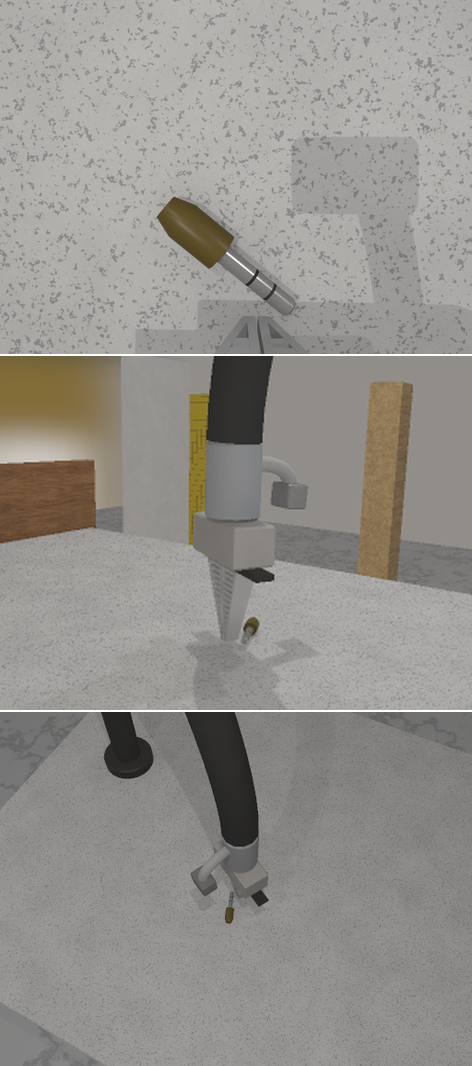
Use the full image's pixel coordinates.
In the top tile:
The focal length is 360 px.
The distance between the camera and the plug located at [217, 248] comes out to 11.1 cm.
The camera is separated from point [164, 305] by 12.6 cm.
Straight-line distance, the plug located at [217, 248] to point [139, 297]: 3.7 cm.
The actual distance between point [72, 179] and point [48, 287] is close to 3.9 cm.
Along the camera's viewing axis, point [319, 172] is 12.2 cm out.
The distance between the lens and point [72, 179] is 12.2 cm.
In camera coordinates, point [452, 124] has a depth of 12.1 cm.
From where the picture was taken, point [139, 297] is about 12.5 cm away.
